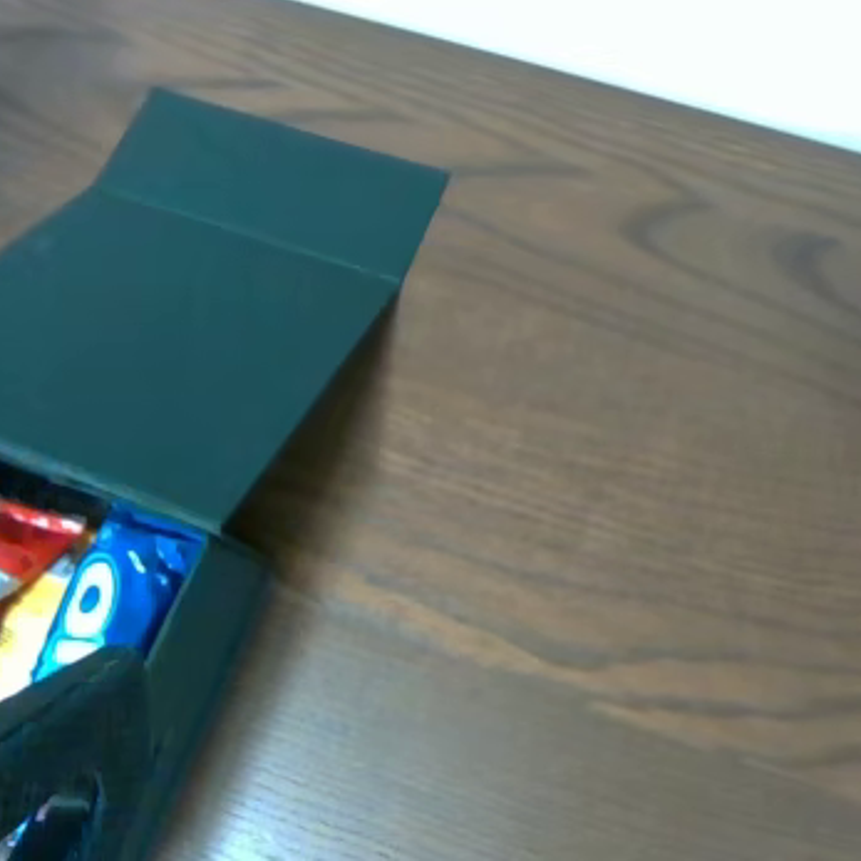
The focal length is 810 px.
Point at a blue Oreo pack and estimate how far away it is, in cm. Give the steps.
Pixel: (137, 562)
Opposite edges: (70, 581), (157, 628)
Apparent size = √((157 − 70)² + (628 − 581)²) = 99 px
True size ≈ 4.2 cm
Depth = focal length × true size / apparent size = 810 × 4.2 / 99 = 34.4 cm
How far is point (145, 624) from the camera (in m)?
0.33
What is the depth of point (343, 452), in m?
0.43
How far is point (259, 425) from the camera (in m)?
0.37
